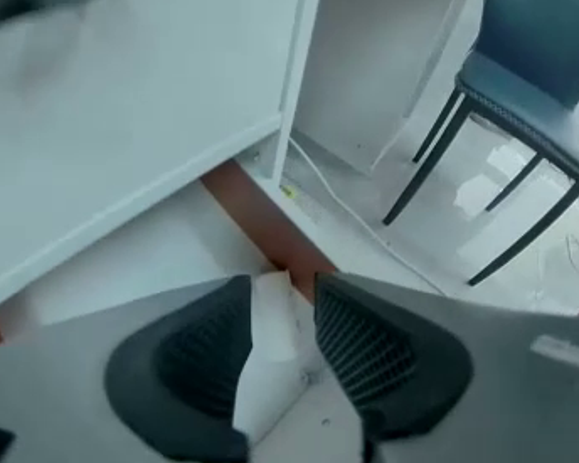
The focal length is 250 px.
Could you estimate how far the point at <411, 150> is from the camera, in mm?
Roughly 938mm.
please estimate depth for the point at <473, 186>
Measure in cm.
89.4cm or so.
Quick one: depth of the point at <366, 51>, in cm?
Around 52.6cm.
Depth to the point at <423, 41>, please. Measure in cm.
That's 43.1cm.
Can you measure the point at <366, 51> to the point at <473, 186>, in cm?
That's roughly 71.2cm.
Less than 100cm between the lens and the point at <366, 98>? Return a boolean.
true
